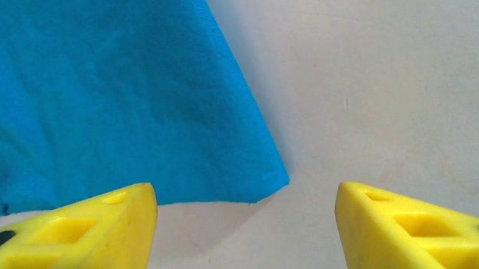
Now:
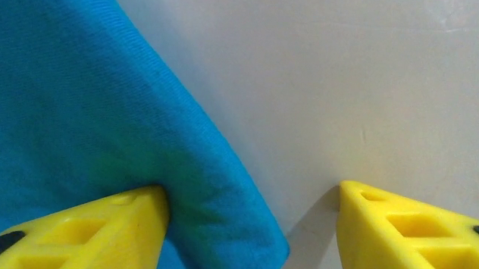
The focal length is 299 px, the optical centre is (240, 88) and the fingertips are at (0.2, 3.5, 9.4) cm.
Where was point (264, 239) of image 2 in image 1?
[271, 166]
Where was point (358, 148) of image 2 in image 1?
[340, 112]
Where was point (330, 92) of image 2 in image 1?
[321, 66]
